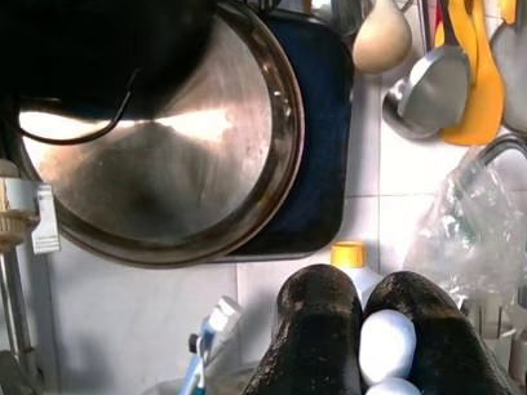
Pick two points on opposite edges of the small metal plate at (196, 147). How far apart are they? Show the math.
Real span: about 26.1 cm
Edges: (69, 237), (294, 79)
Span in pixels = sqrt((294 - 69)^2 + (237 - 79)^2) = 275 px
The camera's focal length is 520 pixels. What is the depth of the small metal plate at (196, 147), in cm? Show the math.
Distance = focal length * real span / span in pixels = 520 * 26.1 / 275 = 49.4 cm
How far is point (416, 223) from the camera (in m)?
0.70
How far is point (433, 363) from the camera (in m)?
0.07
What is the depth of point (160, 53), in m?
0.41
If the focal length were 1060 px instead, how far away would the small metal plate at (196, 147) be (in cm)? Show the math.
Distance = focal length * real span / span in pixels = 1060 * 26.1 / 275 = 100.6 cm
